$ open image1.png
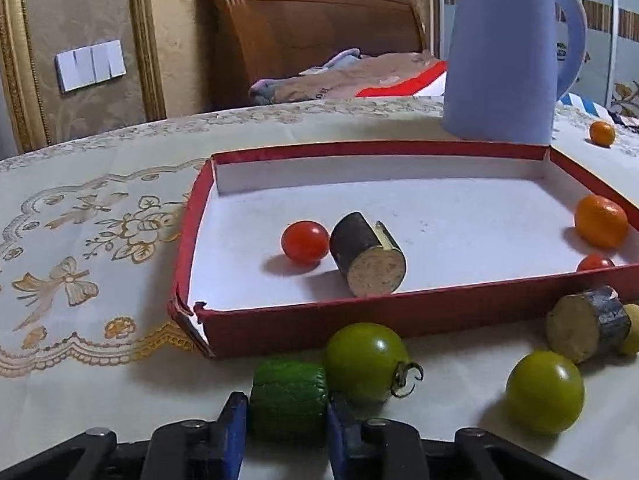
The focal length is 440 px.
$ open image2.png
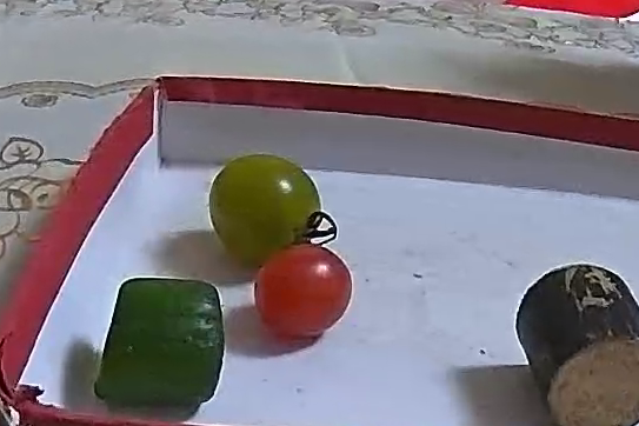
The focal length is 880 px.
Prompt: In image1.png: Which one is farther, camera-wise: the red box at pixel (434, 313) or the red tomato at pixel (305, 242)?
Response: The red tomato

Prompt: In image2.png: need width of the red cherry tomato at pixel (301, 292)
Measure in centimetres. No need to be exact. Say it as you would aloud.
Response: Three centimetres

